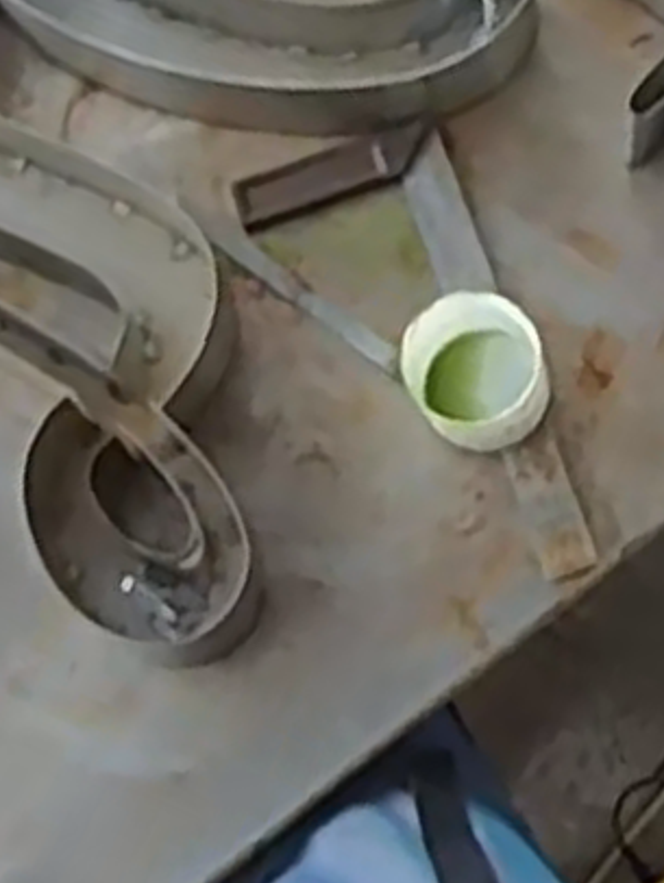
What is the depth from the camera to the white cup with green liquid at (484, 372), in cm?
74.5
